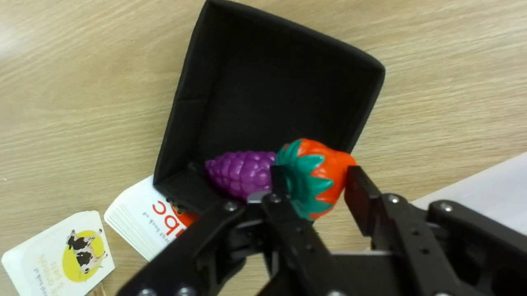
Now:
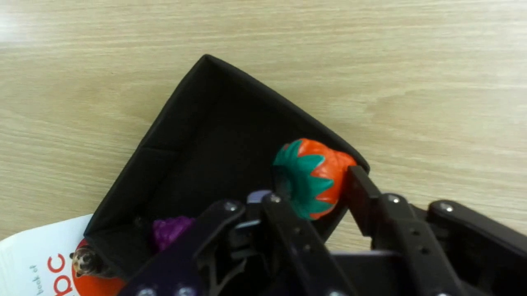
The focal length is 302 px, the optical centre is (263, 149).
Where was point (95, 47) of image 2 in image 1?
[107, 21]
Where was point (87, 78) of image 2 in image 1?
[113, 54]
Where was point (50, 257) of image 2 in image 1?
[153, 204]
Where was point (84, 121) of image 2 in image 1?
[127, 94]
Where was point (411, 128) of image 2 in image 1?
out of view
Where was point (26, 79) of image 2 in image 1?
[63, 75]
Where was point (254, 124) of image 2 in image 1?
[276, 37]
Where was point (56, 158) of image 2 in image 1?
[118, 134]
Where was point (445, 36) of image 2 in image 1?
out of view
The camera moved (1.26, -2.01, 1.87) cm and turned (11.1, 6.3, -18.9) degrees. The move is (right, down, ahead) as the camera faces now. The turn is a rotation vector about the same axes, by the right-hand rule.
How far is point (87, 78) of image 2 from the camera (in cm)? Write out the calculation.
In image 1: (113, 54)
Lens distortion: small
Without the rotation = (113, 54) rotated by (-11.1, -6.3, 18.9) degrees = (110, 63)
Parallax in x = 110 − 87 = 23 px
Pixels from centre = 110 − 263 = -153 px
Depth = (focal length × move right − pixels from centre × move ahead) ÷ parallax = (302 × 1.26 − (-153) × 1.87) ÷ 23 = (380.52 − (-286.11)) ÷ 23 = 666.63 ÷ 23 = 29.0 cm
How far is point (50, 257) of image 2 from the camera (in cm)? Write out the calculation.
In image 1: (153, 204)
Lens distortion: small
Without the rotation = (153, 204) rotated by (-11.1, -6.3, 18.9) degrees = (85, 222)
Parallax in x = 85 − 50 = 35 px
Pixels from centre = 85 − 263 = -178 px
Depth = (focal length × move right − pixels from centre × move ahead) ÷ parallax = (302 × 1.26 − (-178) × 1.87) ÷ 35 = (380.52 − (-332.86)) ÷ 35 = 713.38 ÷ 35 = 20.4 cm
